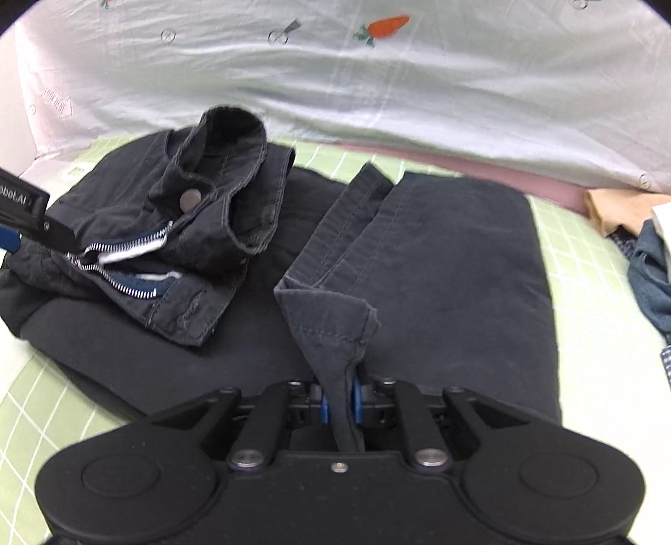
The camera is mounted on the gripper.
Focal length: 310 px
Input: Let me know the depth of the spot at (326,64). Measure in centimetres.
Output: 33.8 cm.
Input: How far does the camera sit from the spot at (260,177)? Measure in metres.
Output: 0.220 m.
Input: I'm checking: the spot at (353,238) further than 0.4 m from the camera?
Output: Nope.
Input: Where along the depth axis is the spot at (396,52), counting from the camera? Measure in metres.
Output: 0.311 m.
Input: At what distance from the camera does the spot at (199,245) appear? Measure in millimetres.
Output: 173 mm.
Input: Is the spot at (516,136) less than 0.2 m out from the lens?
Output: Nope.
